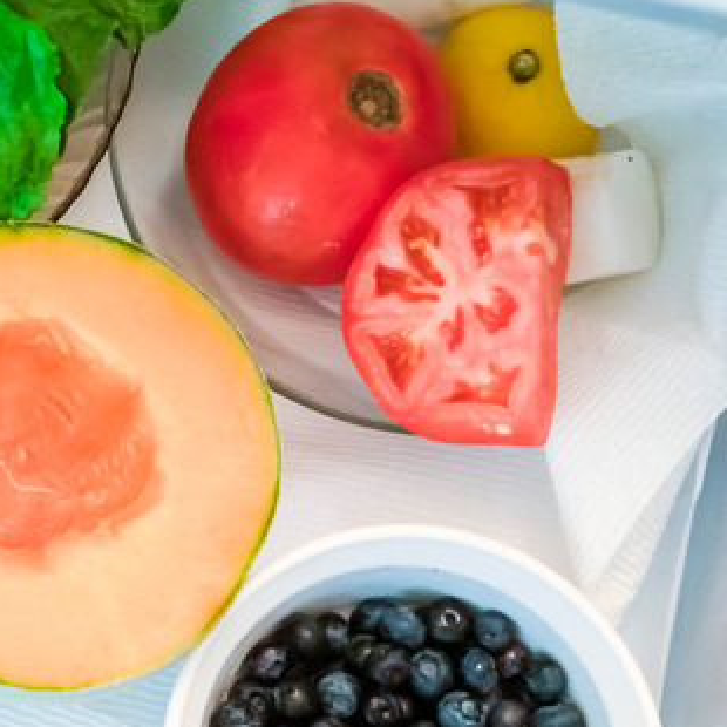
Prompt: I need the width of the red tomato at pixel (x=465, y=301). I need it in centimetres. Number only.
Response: 6.3

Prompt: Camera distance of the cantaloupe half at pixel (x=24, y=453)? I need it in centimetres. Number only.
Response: 53.3

